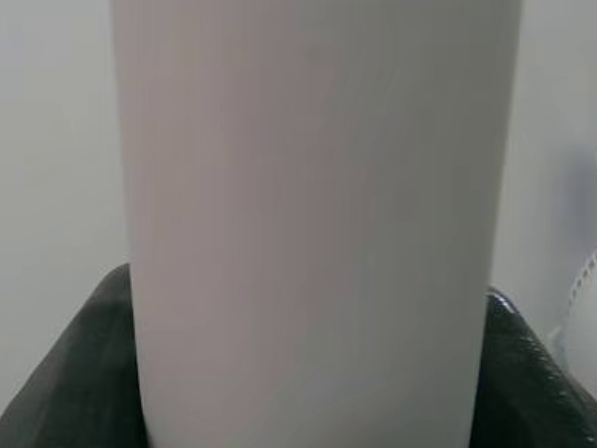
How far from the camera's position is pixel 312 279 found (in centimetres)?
5.3

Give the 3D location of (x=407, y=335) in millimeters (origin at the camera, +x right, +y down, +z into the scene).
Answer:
(9, 10, 56)

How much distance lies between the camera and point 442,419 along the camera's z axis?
6.0 cm

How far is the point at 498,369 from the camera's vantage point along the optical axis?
6.5cm

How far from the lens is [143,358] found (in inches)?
2.34

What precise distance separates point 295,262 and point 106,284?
32 millimetres

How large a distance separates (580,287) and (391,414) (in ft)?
2.068

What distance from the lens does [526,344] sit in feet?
0.227

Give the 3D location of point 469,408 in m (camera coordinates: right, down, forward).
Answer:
(0.016, 0.018, 0.063)

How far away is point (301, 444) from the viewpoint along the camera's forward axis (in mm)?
56

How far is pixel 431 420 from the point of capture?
59 millimetres

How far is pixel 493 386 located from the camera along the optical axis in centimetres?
6.3

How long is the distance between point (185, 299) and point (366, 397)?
1.8 centimetres

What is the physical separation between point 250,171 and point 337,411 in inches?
0.87

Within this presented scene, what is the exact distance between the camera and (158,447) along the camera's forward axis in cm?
5.9

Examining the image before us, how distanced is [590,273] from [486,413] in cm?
62.4

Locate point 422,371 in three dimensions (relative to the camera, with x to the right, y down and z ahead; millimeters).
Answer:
(11, 13, 57)
